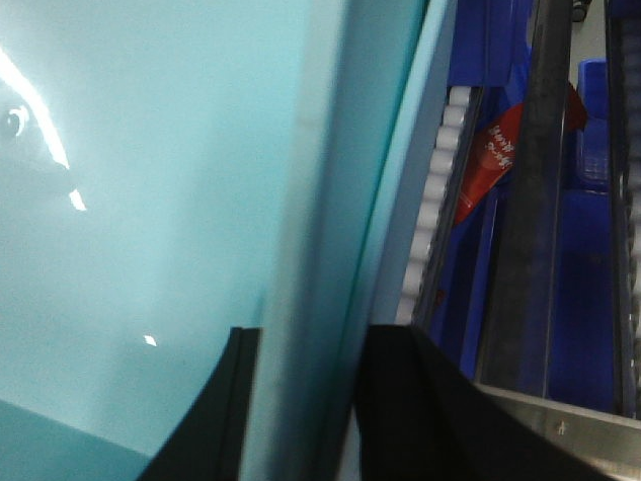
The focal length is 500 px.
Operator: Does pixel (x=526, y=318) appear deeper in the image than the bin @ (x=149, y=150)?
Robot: yep
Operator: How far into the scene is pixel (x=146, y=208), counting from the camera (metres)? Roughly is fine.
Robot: 0.19 m, roughly.
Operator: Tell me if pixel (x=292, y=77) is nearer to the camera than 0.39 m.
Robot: yep
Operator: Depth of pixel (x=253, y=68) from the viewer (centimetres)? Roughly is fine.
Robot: About 18 cm from the camera.
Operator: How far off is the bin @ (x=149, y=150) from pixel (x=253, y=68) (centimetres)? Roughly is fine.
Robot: Approximately 5 cm.
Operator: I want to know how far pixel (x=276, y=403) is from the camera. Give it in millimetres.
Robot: Somewhere near 76 mm.
